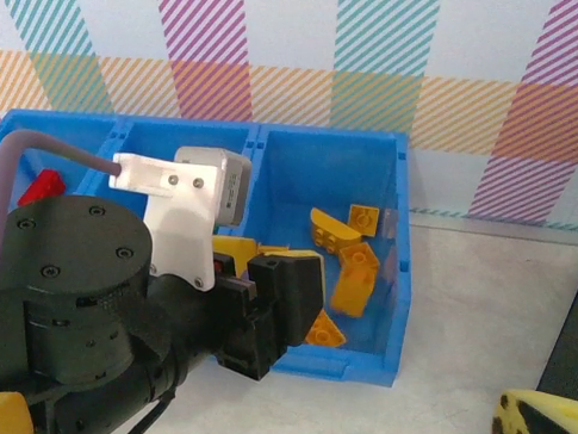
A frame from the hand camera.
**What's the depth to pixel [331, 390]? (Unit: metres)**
0.428 metres.

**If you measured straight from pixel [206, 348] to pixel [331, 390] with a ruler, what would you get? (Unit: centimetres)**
21.4 centimetres.

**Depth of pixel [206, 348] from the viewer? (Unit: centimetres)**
25.2 centimetres.

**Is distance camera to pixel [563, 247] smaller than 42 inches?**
Yep.

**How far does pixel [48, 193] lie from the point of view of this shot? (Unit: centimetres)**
56.8 centimetres.

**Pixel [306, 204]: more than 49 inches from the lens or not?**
Nope.

